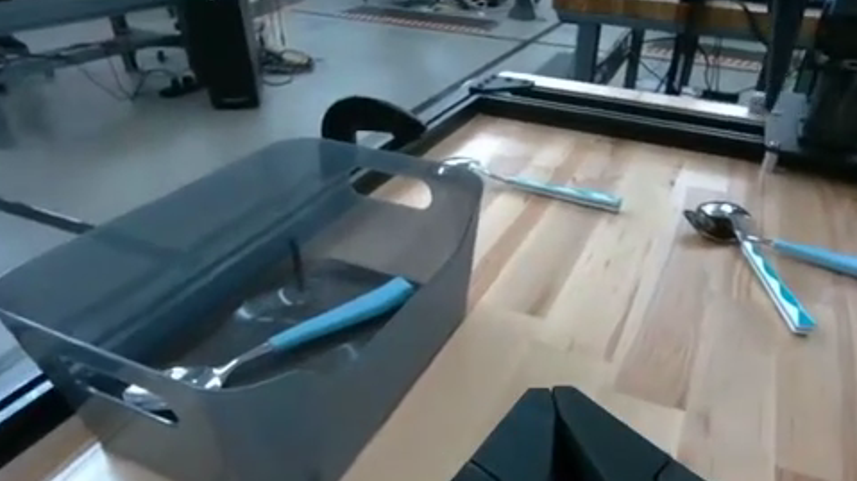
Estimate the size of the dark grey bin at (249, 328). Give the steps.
Physical span ≈ 19.8 cm
Edges: (87, 425), (476, 231)
Span in the image = √((476 - 87)² + (425 - 231)²) = 435 px
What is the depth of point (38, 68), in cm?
312.1
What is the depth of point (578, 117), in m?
0.62
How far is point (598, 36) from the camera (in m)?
1.55
